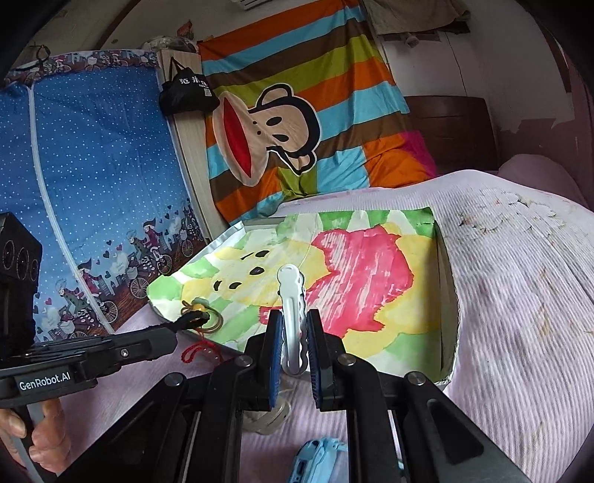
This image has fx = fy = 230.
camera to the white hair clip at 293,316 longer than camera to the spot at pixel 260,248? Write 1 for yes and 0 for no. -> 0
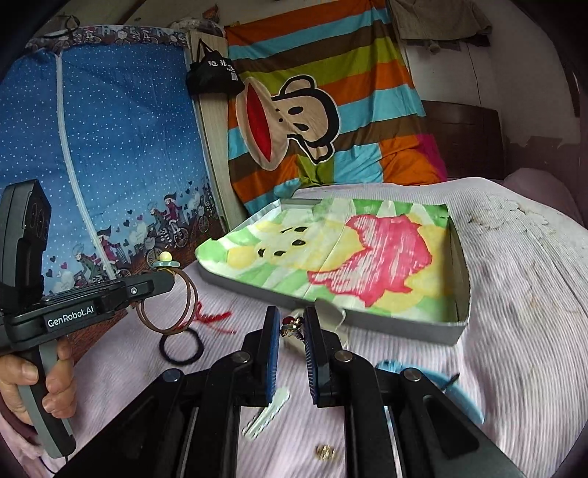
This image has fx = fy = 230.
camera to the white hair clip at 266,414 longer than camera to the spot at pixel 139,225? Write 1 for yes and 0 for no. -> 0
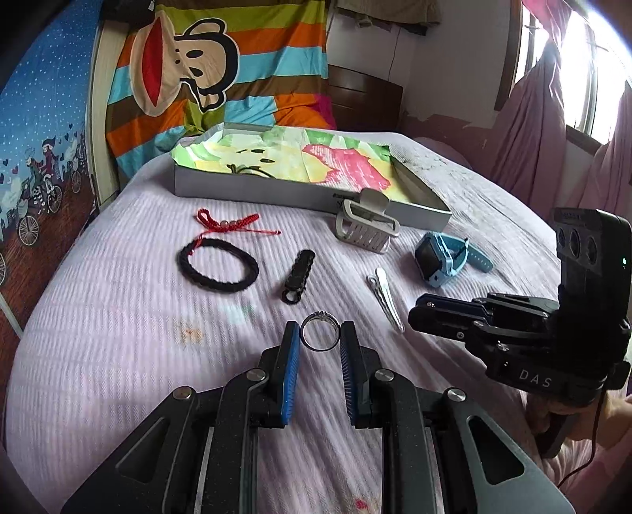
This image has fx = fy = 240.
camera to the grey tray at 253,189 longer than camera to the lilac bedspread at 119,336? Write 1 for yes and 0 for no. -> 1
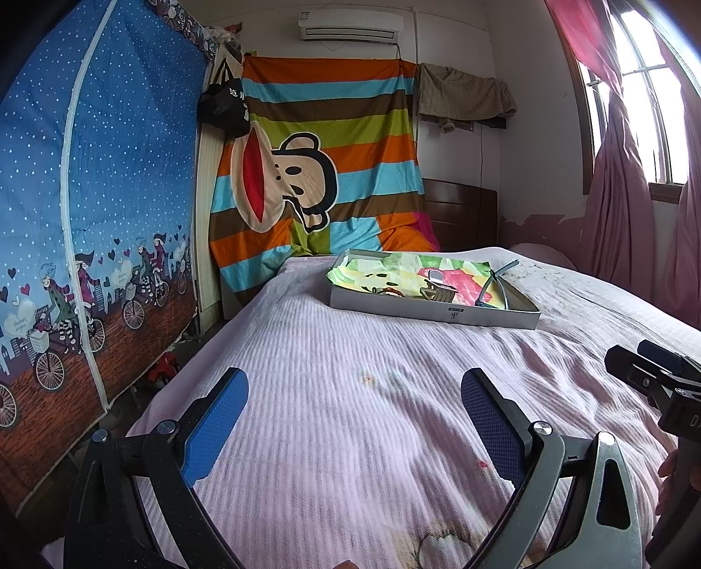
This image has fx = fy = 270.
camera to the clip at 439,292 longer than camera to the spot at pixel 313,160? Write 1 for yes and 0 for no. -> 0
